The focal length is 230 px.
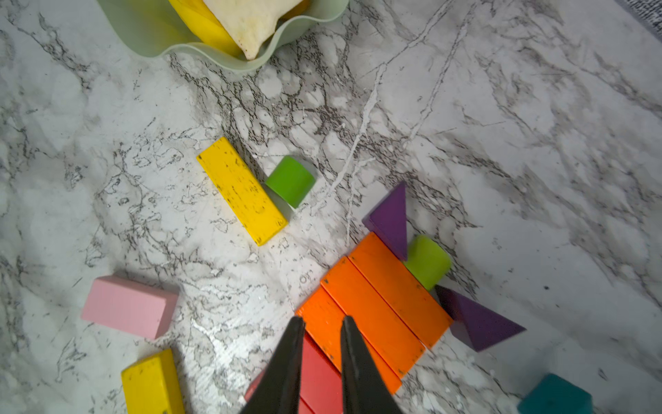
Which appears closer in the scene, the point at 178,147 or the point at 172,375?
the point at 172,375

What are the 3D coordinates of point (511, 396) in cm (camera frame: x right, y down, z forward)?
(15.0, 14.4, 18.4)

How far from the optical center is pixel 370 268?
0.186m

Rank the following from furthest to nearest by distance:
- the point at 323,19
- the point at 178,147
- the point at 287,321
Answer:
1. the point at 178,147
2. the point at 287,321
3. the point at 323,19

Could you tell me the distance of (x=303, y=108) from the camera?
22.1cm

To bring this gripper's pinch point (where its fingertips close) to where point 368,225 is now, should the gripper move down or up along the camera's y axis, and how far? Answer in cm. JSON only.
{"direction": "up", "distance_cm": 3.2}

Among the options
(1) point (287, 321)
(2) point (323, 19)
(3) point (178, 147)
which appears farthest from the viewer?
(3) point (178, 147)

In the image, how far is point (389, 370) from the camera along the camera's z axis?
0.573 feet

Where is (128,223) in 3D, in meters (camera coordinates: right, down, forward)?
(-0.168, 0.018, 0.201)

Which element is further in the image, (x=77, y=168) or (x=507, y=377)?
(x=77, y=168)

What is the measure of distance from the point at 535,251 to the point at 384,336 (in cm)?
15.1

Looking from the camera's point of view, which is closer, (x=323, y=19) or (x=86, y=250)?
(x=323, y=19)

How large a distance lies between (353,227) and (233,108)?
153 mm

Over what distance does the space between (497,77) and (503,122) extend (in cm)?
4.5

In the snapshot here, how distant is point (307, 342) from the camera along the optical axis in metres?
0.175

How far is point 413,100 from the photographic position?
22.4 cm

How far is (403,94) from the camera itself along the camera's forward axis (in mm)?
225

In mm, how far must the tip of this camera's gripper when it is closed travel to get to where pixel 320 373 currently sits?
104

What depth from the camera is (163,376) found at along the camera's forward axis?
169 millimetres

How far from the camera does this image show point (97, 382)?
0.180 m

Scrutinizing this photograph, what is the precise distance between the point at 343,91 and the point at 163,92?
0.172 metres

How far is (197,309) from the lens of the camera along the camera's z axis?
190 millimetres

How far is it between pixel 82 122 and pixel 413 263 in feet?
1.044

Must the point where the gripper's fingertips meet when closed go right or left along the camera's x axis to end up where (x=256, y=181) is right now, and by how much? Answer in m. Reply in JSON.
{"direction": "left", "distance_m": 0.057}

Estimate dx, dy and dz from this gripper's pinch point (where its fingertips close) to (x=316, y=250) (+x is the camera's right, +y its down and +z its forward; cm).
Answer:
(-0.6, -1.1, 10.5)

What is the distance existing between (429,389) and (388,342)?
5.3cm

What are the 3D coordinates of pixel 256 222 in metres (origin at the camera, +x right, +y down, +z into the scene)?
(-0.054, 0.016, 0.188)
